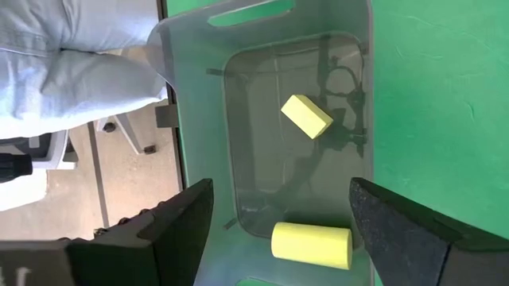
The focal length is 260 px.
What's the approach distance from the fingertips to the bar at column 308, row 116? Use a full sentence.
Moving straight along its axis, the tool tip reaches the level of the bar at column 308, row 116 after 8.1 centimeters.
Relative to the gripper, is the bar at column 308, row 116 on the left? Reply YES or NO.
NO.
